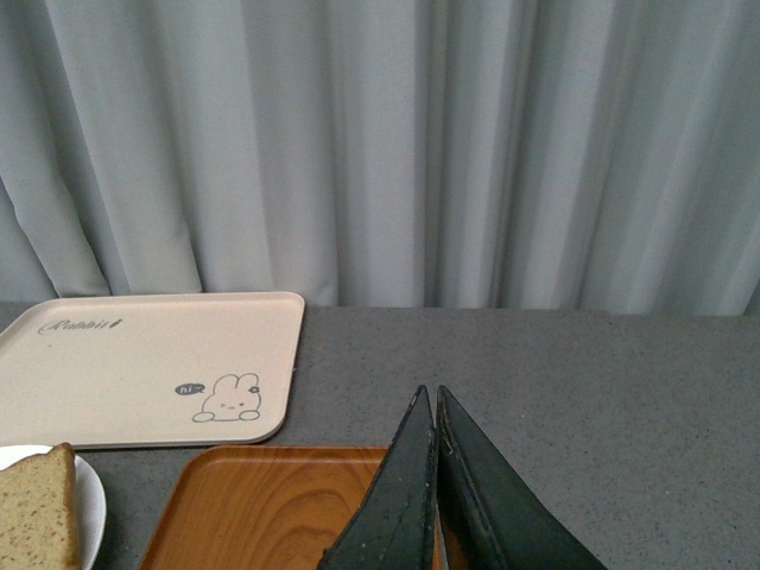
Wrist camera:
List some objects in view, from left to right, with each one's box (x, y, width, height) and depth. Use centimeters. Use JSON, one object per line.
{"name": "white plate", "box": [0, 445, 106, 125], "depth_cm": 37.4}
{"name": "bread slice", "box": [0, 443, 81, 127], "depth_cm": 32.6}
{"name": "beige rabbit cutting board", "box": [0, 292, 304, 156], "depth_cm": 55.2}
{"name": "gray curtain", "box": [0, 0, 760, 315], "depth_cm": 58.5}
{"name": "brown wooden tray", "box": [140, 446, 247, 124], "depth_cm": 39.5}

